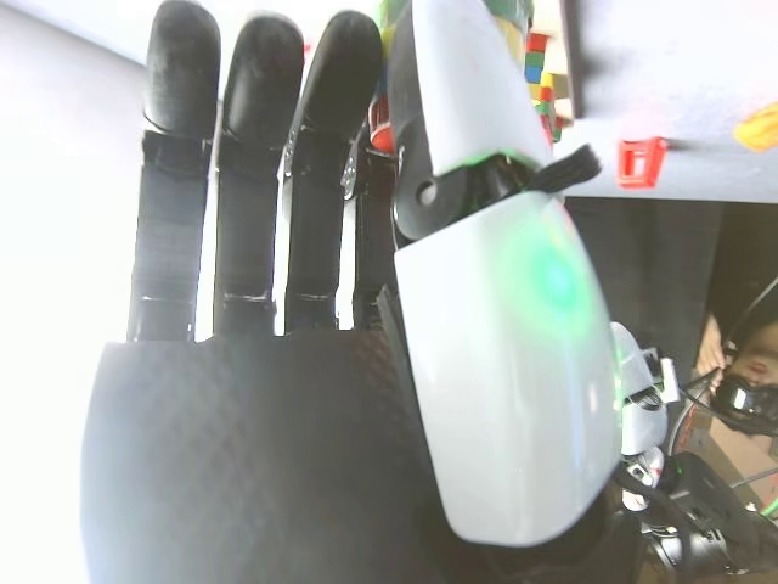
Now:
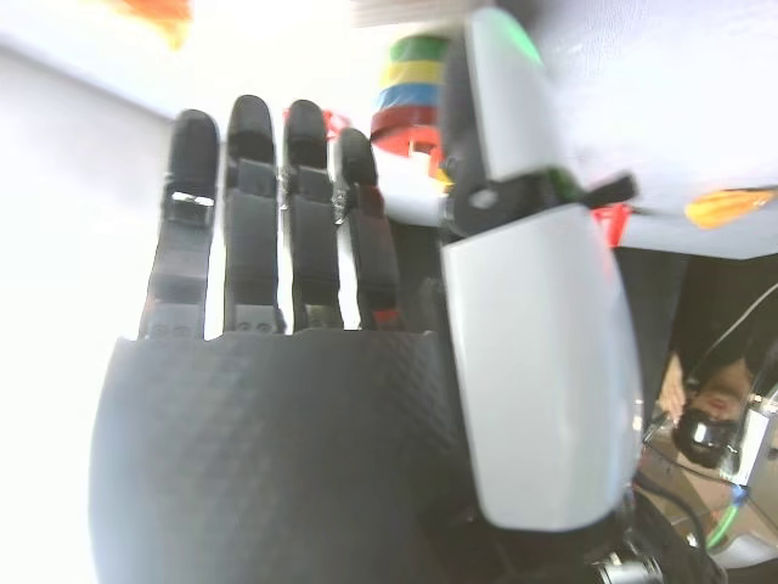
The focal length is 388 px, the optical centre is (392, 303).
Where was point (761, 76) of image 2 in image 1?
out of view
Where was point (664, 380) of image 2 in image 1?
[701, 344]
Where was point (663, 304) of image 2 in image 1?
[696, 263]
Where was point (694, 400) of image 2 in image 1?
[732, 365]
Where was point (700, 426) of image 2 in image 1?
[740, 392]
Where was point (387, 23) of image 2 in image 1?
out of view
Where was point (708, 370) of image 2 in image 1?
[746, 332]
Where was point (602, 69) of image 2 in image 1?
out of view
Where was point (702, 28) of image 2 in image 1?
out of view
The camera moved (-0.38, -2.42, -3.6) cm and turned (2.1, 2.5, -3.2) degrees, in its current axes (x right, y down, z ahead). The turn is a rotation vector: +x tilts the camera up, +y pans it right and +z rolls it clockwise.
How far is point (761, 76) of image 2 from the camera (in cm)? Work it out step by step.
Match in image 1: out of view, so can't triangulate
Estimated depth ≈ 16.0 cm
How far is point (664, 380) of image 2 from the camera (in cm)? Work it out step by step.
Match in image 1: (701, 344)
Lens distortion: too large to triangulate
Estimated depth ≈ 88.0 cm
